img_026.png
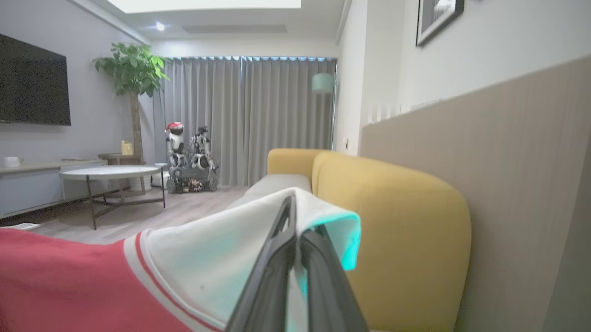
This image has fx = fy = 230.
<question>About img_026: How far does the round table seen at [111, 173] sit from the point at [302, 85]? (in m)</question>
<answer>Approx. 2.88 meters</answer>
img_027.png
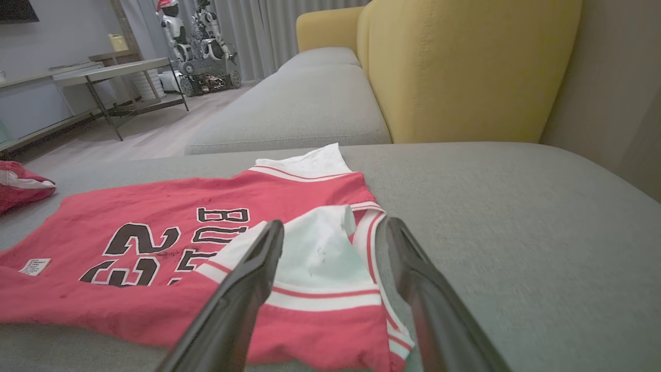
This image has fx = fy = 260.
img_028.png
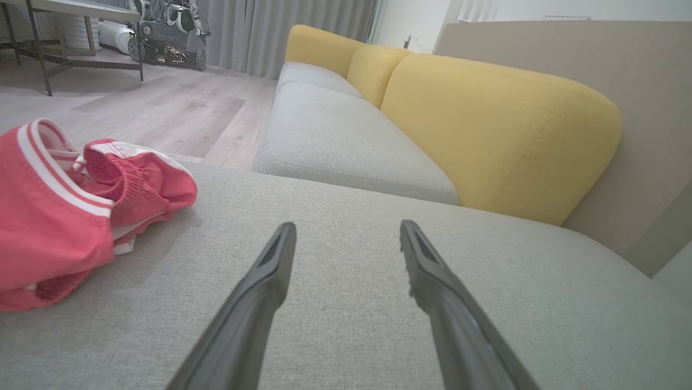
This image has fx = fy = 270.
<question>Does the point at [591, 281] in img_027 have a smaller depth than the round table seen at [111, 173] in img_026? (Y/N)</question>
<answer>Y</answer>
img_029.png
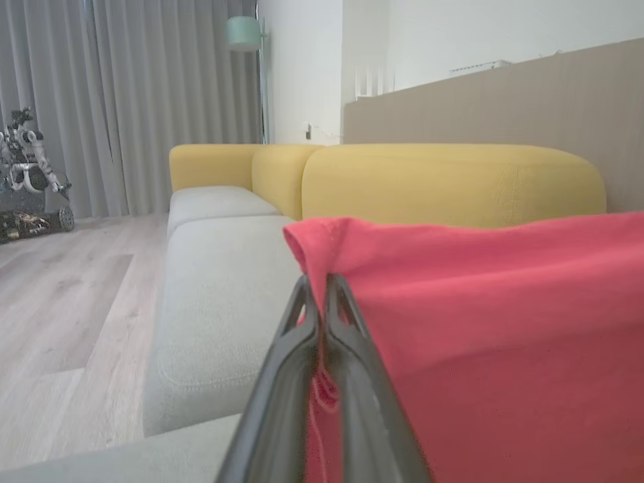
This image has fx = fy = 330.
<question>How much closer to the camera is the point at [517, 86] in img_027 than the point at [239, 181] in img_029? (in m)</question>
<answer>2.23 meters</answer>
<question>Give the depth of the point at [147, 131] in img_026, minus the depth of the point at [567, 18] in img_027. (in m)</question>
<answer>3.28 meters</answer>
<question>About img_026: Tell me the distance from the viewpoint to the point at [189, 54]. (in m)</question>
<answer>Approx. 3.62 meters</answer>
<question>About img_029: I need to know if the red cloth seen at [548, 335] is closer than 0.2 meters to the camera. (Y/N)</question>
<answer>Y</answer>
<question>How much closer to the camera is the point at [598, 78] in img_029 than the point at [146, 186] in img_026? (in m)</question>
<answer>2.56 meters</answer>
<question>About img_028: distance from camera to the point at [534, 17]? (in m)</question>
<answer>Approx. 1.30 meters</answer>
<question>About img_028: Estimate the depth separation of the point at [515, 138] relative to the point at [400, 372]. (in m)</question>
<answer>Approx. 0.44 meters</answer>
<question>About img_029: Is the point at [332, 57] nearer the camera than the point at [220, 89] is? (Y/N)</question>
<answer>Y</answer>
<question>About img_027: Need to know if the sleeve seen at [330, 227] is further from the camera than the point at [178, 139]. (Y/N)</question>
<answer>N</answer>
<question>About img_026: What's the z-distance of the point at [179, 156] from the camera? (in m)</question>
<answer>Approx. 3.60 meters</answer>
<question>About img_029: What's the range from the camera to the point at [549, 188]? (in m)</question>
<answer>Approx. 0.58 meters</answer>
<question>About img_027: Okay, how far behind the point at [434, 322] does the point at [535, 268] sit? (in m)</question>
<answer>Approx. 0.15 meters</answer>
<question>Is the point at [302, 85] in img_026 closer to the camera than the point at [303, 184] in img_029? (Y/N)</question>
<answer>N</answer>
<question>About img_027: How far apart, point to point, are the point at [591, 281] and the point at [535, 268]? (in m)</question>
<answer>Approx. 0.04 meters</answer>
